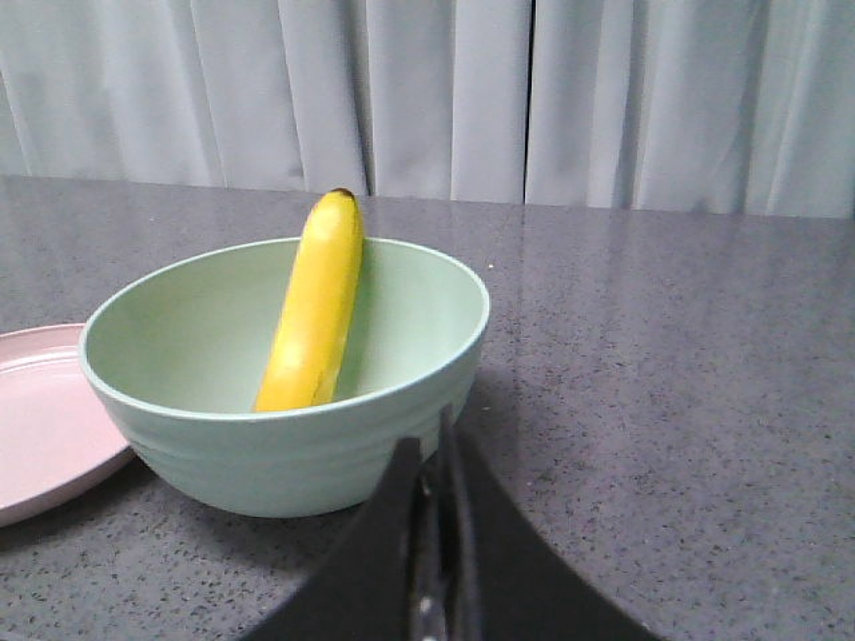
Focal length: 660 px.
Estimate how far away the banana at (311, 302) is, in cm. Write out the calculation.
Real size ≈ 4.0 cm
Endpoints: (287, 296), (354, 314)
Apparent size = sqrt((354 - 287)^2 + (314 - 296)^2) = 69 px
Depth = focal length * real size / apparent size = 660 * 4.0 / 69 = 38.3 cm
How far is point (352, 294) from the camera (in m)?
0.391
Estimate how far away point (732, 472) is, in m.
0.360
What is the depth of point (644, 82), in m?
0.721
